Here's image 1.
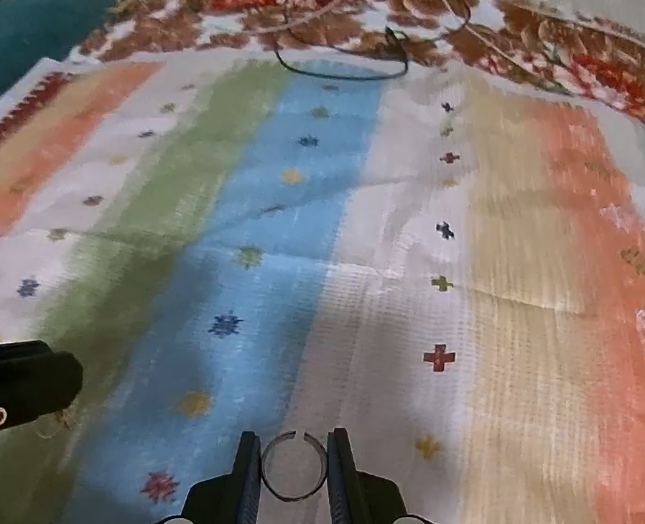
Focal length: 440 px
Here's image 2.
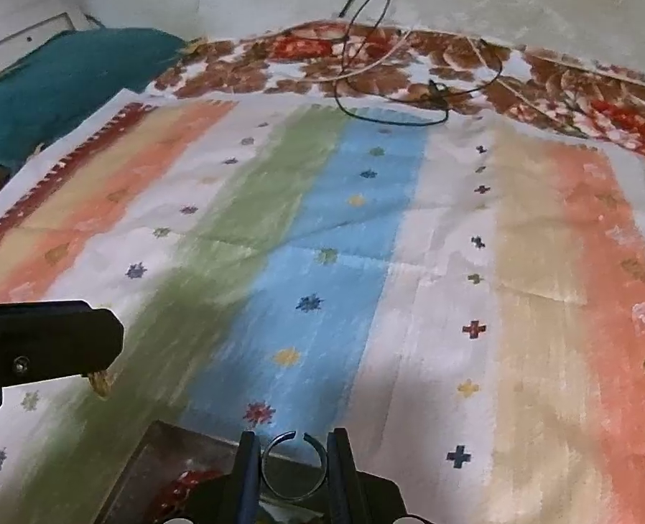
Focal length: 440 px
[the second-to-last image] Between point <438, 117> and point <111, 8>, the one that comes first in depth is point <438, 117>.
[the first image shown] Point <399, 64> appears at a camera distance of 594mm.
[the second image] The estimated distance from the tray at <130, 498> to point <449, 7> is 1019mm.
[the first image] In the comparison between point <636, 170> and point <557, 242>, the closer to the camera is point <557, 242>.
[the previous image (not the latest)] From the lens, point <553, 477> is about 210mm away.
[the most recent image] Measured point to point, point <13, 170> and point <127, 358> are 531mm apart.
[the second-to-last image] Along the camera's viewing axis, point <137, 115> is 506mm out.
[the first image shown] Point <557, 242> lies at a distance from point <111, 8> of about 960mm.
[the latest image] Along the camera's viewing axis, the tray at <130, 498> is 200mm out.
